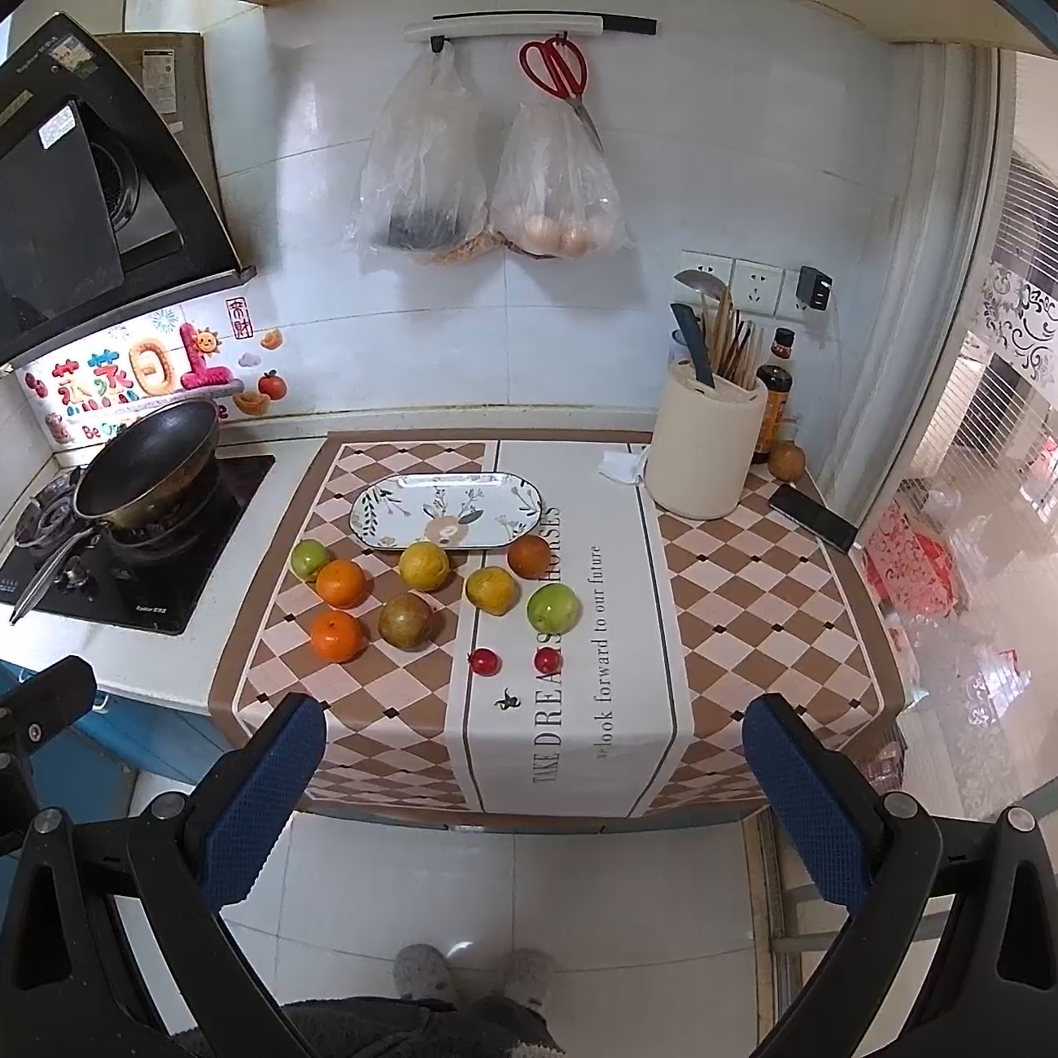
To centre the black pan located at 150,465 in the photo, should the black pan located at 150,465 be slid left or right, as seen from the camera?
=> Right.
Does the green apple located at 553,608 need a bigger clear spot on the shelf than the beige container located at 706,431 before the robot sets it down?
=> No.
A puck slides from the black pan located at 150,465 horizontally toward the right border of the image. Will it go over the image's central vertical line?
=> Yes.
